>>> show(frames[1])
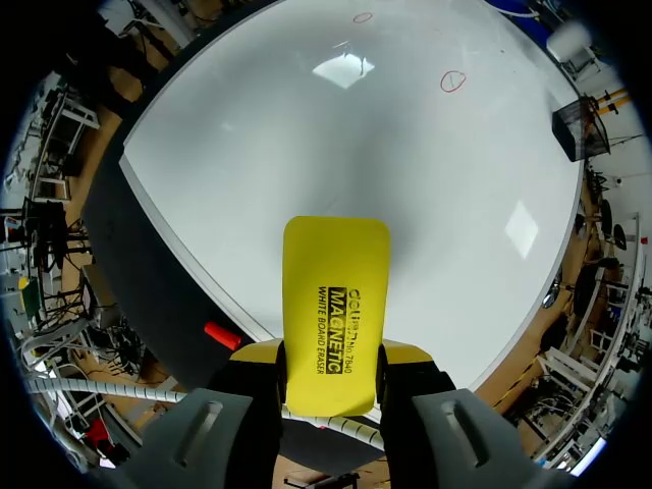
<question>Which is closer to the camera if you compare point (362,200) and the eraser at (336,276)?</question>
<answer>eraser at (336,276)</answer>
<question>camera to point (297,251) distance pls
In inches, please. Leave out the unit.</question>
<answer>3.4</answer>
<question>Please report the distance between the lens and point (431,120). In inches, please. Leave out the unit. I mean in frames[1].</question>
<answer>6.5</answer>
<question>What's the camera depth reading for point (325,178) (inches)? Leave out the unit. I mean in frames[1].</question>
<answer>6.8</answer>
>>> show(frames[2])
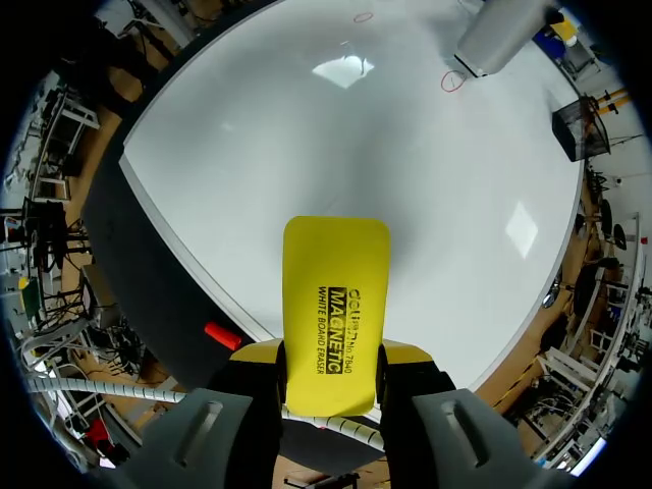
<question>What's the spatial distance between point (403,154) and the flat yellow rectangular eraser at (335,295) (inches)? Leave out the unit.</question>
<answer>5.7</answer>
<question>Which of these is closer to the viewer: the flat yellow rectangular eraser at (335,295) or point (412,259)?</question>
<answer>flat yellow rectangular eraser at (335,295)</answer>
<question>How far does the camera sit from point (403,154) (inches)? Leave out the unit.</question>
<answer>6.6</answer>
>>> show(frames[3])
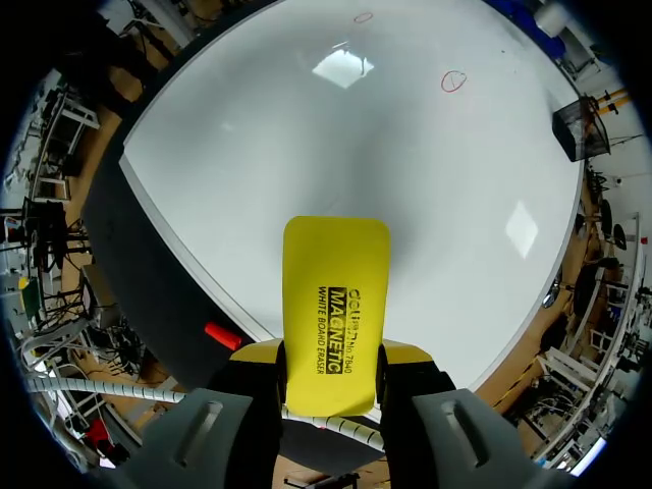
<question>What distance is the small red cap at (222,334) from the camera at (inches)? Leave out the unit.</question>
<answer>7.1</answer>
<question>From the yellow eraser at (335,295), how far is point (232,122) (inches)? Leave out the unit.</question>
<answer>7.8</answer>
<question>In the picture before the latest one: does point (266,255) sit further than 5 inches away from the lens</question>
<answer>yes</answer>
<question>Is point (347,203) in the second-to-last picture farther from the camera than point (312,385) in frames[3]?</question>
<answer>yes</answer>
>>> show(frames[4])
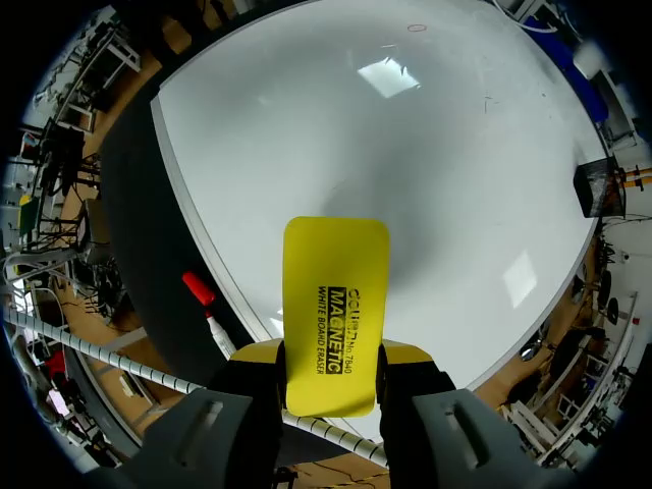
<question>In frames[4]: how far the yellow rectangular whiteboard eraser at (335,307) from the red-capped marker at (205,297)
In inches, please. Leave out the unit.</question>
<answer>6.1</answer>
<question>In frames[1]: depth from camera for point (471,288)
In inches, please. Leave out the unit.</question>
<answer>6.8</answer>
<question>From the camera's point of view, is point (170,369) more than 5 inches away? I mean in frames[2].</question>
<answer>yes</answer>
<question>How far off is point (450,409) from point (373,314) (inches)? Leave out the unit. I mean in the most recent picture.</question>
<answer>2.0</answer>
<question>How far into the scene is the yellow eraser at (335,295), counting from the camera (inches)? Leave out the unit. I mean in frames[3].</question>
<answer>3.4</answer>
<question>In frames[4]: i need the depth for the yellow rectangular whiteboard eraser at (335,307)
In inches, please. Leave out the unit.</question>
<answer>3.4</answer>
